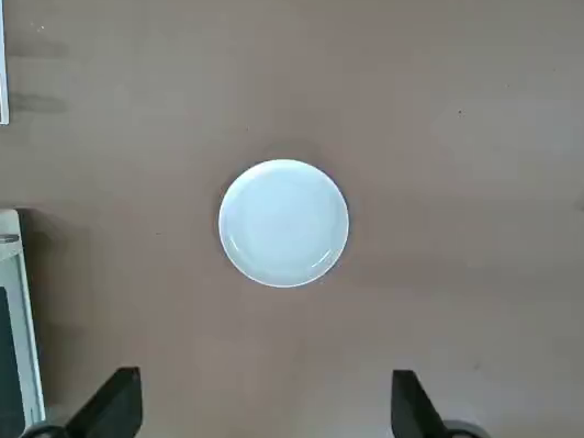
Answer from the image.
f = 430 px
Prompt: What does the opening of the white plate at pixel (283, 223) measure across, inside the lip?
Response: 16.6cm

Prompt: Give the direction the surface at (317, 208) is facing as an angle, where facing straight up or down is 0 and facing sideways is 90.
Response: 2 deg

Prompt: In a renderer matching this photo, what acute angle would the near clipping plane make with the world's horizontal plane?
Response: 10 deg

